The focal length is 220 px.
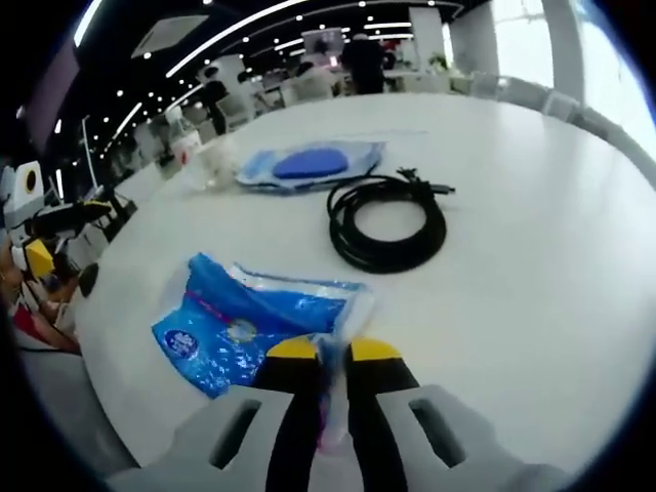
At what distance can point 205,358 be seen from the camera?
0.10 meters

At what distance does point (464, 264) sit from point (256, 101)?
3.18m

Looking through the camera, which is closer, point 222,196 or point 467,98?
point 222,196

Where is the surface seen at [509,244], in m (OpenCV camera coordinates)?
(0.151, 0.002, 0.141)

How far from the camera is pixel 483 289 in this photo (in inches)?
4.83

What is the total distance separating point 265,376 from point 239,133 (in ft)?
2.86

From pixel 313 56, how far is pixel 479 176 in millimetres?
3356

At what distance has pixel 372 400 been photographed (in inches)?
2.16

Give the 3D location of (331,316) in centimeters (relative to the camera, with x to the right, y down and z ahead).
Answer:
(-0.1, 4.2, 11.9)

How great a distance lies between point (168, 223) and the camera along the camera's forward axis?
0.987 feet

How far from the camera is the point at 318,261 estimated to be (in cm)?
17.4

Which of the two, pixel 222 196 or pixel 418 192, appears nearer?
pixel 418 192

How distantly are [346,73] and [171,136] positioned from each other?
254.8 centimetres

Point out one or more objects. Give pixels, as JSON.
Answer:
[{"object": "tabletop", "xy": [533, 206]}, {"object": "cable", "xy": [387, 221]}]

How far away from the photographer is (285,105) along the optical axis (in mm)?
3004

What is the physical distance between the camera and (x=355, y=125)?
0.43 metres

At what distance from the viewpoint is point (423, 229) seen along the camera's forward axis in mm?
163

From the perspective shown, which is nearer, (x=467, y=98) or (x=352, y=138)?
(x=352, y=138)
